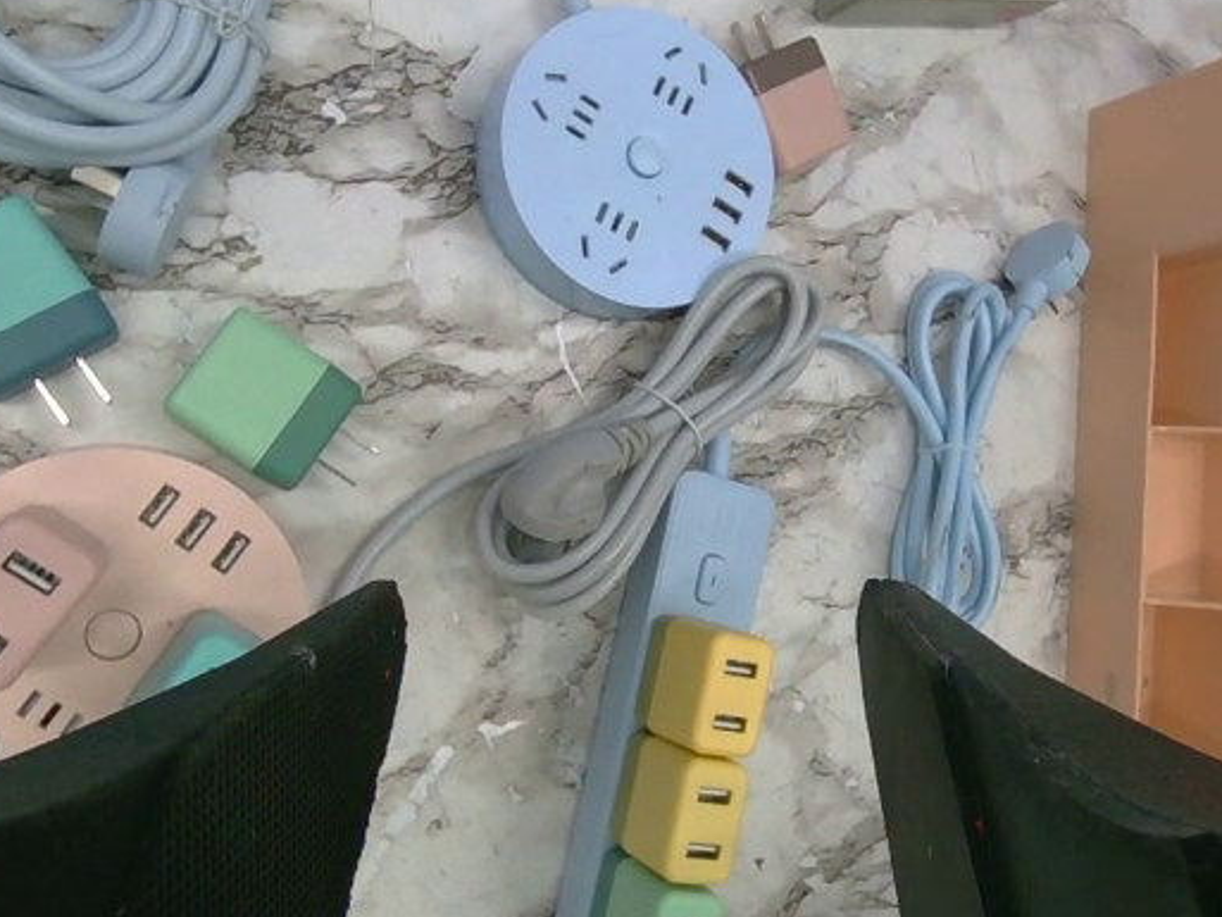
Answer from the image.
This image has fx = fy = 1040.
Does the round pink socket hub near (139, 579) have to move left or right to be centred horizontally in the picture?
right
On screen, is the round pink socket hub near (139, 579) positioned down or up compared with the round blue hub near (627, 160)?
down
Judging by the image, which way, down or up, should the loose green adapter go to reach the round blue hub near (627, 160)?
up
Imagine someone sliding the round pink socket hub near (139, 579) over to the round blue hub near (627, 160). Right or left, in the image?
right
